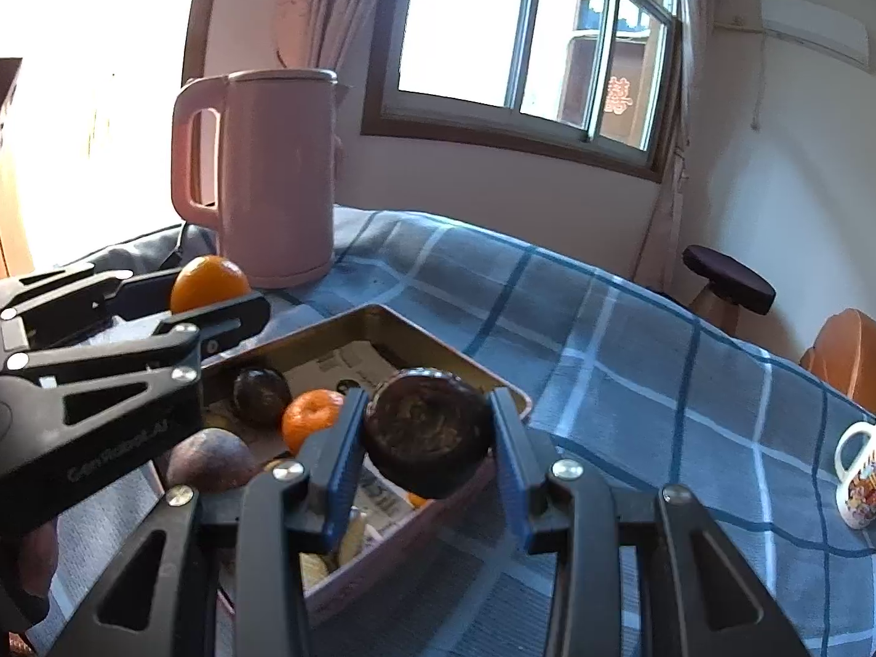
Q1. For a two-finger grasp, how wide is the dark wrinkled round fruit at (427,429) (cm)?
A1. Roughly 3.6 centimeters.

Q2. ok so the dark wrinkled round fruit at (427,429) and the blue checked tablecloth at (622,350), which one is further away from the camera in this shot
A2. The blue checked tablecloth, by depth.

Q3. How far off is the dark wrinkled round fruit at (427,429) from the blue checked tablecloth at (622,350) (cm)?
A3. Straight line: 29.5 centimeters.

